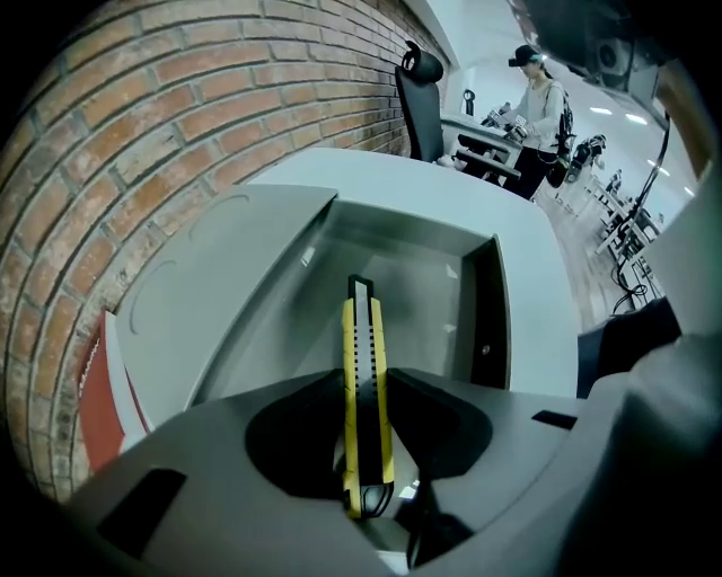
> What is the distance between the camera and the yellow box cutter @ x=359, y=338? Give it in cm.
10.2
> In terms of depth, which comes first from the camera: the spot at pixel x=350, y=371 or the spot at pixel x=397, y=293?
spot at pixel x=350, y=371
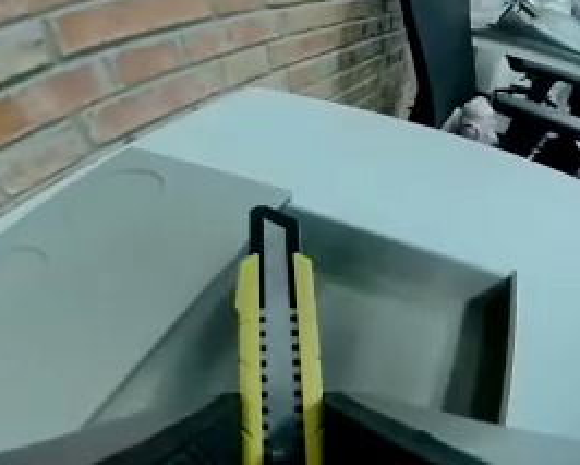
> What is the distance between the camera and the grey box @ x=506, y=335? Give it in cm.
15.3
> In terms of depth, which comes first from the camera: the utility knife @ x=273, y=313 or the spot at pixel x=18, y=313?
utility knife @ x=273, y=313
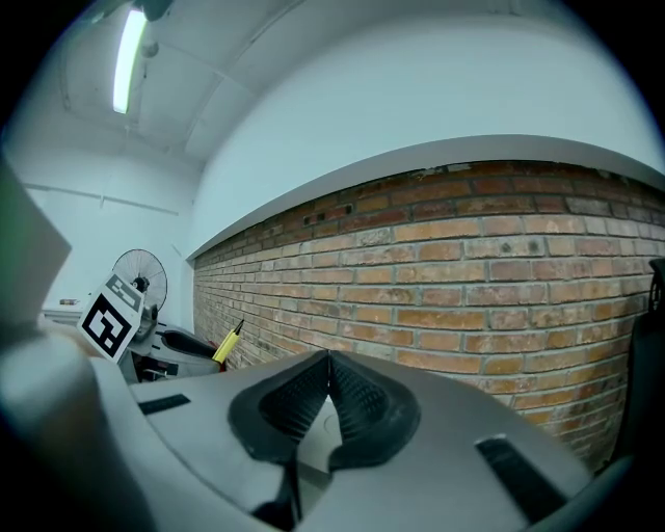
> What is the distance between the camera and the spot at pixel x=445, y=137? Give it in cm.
23.7
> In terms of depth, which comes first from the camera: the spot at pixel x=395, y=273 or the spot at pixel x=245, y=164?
spot at pixel x=395, y=273
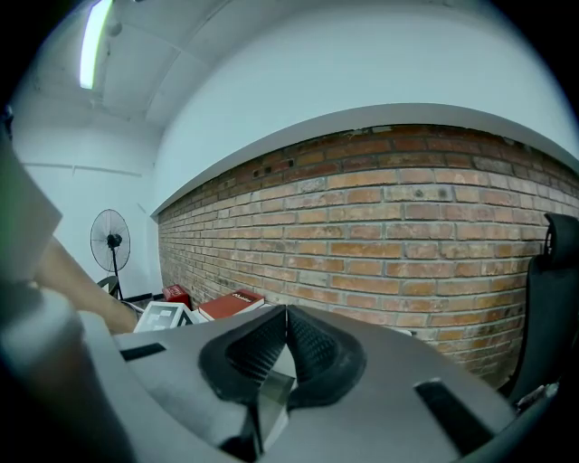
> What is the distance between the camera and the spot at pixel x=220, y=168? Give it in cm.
62.0
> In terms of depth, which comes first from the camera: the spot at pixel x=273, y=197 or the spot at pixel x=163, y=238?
spot at pixel x=273, y=197
